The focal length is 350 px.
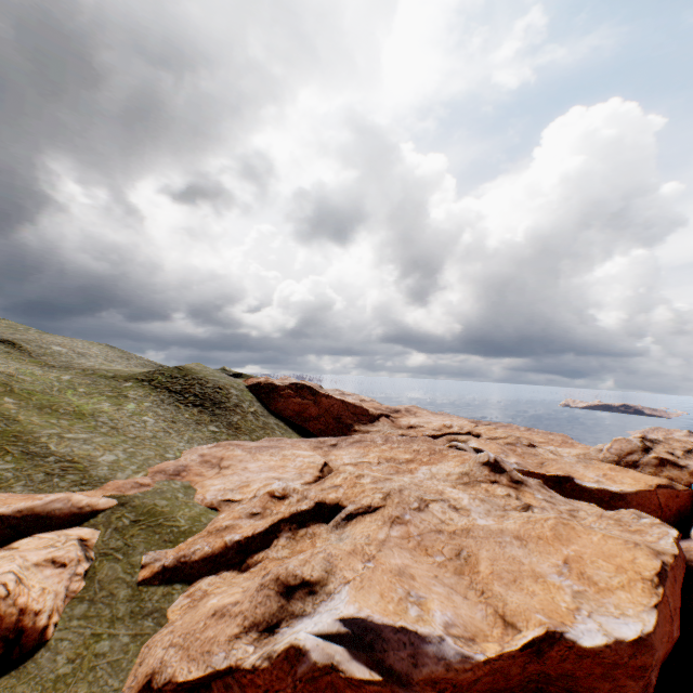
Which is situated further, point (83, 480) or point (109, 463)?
point (109, 463)

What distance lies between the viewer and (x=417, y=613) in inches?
606

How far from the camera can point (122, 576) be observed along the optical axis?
19484mm

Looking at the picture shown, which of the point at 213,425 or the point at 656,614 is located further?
the point at 213,425

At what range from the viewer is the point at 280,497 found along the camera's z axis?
87.4 ft

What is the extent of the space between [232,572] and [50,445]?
20.1 meters

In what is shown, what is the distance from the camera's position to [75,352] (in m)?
65.6

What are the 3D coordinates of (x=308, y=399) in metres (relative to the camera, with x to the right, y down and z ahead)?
(-6.77, 9.25, 61.06)

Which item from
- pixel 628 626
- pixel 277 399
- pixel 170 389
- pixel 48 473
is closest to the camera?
pixel 628 626

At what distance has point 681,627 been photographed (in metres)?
26.6

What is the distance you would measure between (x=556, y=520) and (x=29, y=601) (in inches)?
1203

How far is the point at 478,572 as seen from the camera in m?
20.3

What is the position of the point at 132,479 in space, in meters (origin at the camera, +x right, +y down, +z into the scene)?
(-16.92, 10.50, 27.42)

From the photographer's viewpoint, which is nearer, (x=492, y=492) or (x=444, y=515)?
(x=444, y=515)

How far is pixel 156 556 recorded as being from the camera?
68.7 feet

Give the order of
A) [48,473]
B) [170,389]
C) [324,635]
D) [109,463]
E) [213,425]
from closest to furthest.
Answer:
[324,635] → [48,473] → [109,463] → [213,425] → [170,389]

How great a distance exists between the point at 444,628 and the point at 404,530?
8025 millimetres

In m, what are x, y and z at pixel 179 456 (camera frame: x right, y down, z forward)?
(-16.79, 11.03, 34.78)

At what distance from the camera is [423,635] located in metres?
14.4

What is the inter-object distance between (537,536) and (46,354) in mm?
75608

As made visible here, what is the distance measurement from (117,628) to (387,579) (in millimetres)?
13331

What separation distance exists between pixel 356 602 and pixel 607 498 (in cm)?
4057

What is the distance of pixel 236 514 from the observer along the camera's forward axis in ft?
81.4
